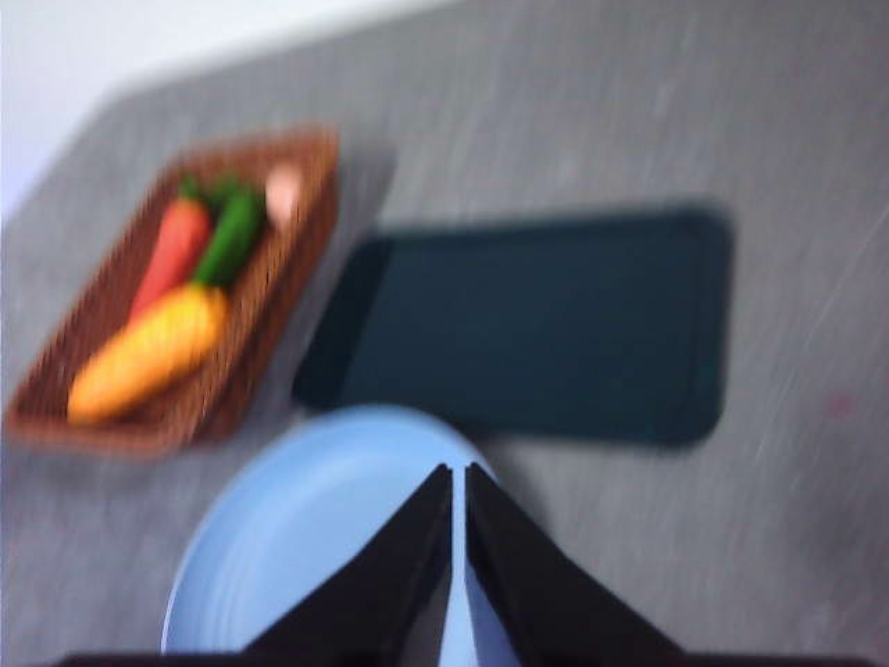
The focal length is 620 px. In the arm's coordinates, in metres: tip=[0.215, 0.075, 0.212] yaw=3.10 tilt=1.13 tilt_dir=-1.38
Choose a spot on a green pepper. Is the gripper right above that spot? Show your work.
Green pepper: at (227, 253)
Going straight down, the gripper lands: below the picture
Offset right in the picture: about -0.260 m
Offset up in the picture: about 0.308 m
Picture right, in the arm's axes = (cos(yaw), sin(yaw)) = (cos(3.10), sin(3.10)) = (-0.999, 0.042)
Picture up, in the arm's axes = (-sin(yaw), cos(yaw)) = (-0.042, -0.999)
Move = offset right * picture right + offset up * picture up = -0.260 * (-0.999, 0.042) + 0.308 * (-0.042, -0.999) = (0.247, -0.319) m
New position = tip + move = (0.215, 0.075) + (0.247, -0.319) = (0.462, -0.244) m
Distance to move = sqrt(0.247^2 + (-0.319)^2) = 0.403 m
Lined up (within 0.02 m)? 0.403 >= 0.02, so no
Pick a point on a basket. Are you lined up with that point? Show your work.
Basket: at (204, 406)
Going straight down, the gripper lands: below the picture
Offset right in the picture: about -0.219 m
Offset up in the picture: about 0.149 m
Picture right, in the arm's axes = (cos(yaw), sin(yaw)) = (cos(3.10), sin(3.10)) = (-0.999, 0.042)
Picture up, in the arm's axes = (-sin(yaw), cos(yaw)) = (-0.042, -0.999)
Move = offset right * picture right + offset up * picture up = -0.219 * (-0.999, 0.042) + 0.149 * (-0.042, -0.999) = (0.213, -0.158) m
New position = tip + move = (0.215, 0.075) + (0.213, -0.158) = (0.428, -0.083) m
Distance to move = sqrt(0.213^2 + (-0.158)^2) = 0.265 m
Lined up (within 0.02 m)? 0.265 >= 0.02, so no
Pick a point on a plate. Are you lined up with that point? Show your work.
Plate: at (303, 507)
Going straight down, the gripper lands: below the picture
Offset right in the picture: about -0.184 m
Offset up in the picture: about 0.103 m
Picture right, in the arm's axes = (cos(yaw), sin(yaw)) = (cos(3.10), sin(3.10)) = (-0.999, 0.042)
Picture up, in the arm's axes = (-sin(yaw), cos(yaw)) = (-0.042, -0.999)
Move = offset right * picture right + offset up * picture up = -0.184 * (-0.999, 0.042) + 0.103 * (-0.042, -0.999) = (0.179, -0.111) m
New position = tip + move = (0.215, 0.075) + (0.179, -0.111) = (0.394, -0.036) m
Distance to move = sqrt(0.179^2 + (-0.111)^2) = 0.211 m
Lined up (within 0.02 m)? 0.211 >= 0.02, so no
